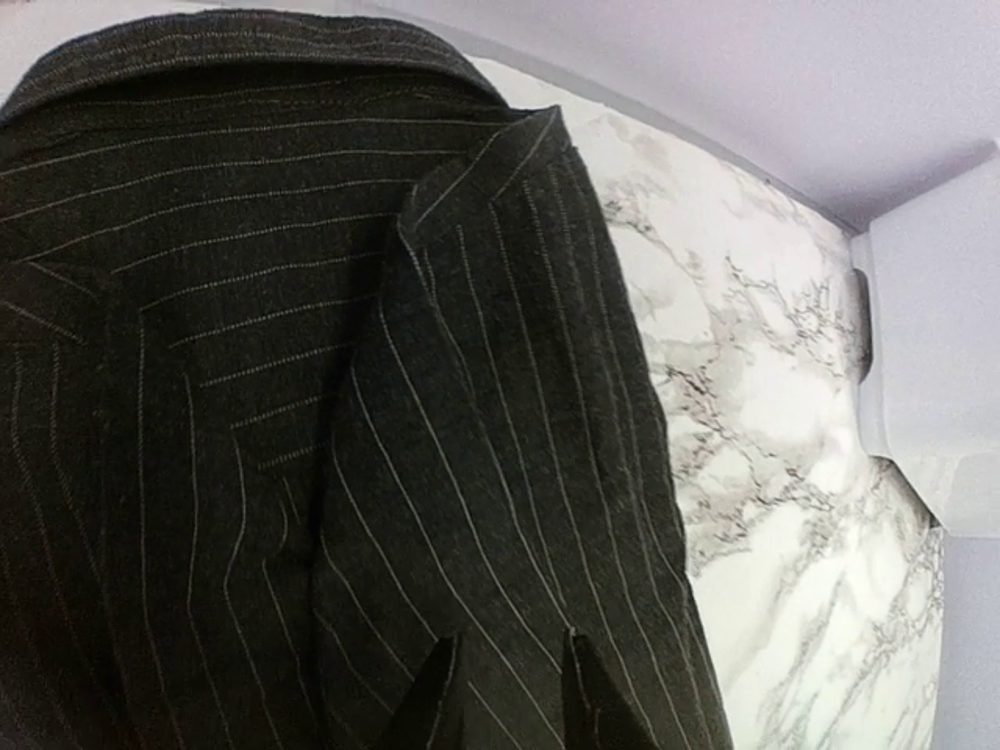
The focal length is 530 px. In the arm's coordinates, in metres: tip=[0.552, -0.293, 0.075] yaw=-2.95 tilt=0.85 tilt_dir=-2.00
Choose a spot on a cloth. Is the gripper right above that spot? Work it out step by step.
Cloth: at (338, 491)
Where the gripper would land: (439, 627)
Offset right in the image ≈ -0.024 m
Offset up in the image ≈ 0.033 m
Image right, in the arm's axes = (cos(yaw), sin(yaw)) = (cos(-2.95), sin(-2.95)) = (-0.982, -0.190)
Image up, in the arm's axes = (-sin(yaw), cos(yaw)) = (0.190, -0.982)
Move = offset right * image right + offset up * image up = -0.024 * (-0.982, -0.190) + 0.033 * (0.190, -0.982) = (0.030, -0.028) m
Goal = tip + move = (0.552, -0.293) + (0.030, -0.028) = (0.582, -0.321) m
Length of the move = sqrt(0.030^2 + (-0.028)^2) = 0.041 m
Lined up (within 0.02 m)? 0.041 >= 0.02, so no
